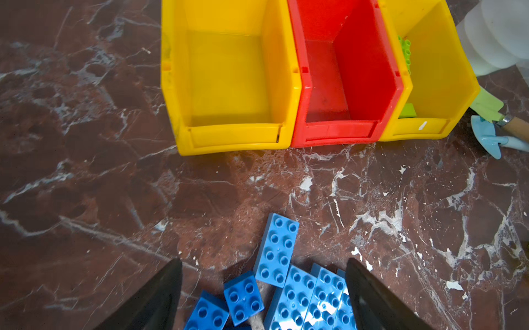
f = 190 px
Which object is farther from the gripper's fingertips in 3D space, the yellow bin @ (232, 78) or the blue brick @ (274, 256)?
the yellow bin

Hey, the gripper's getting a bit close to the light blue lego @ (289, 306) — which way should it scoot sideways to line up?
right

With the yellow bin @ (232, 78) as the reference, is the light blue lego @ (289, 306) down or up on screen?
down

